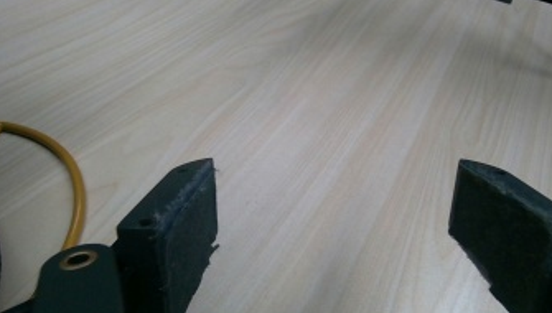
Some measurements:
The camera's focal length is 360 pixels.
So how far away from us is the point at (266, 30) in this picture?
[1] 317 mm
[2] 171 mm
1
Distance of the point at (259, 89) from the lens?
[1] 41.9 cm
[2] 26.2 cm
2
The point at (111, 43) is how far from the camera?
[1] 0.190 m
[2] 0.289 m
2
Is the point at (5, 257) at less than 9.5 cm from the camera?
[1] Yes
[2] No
2
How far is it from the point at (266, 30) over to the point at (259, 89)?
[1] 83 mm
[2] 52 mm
1
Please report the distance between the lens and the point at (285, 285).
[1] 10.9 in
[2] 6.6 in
2
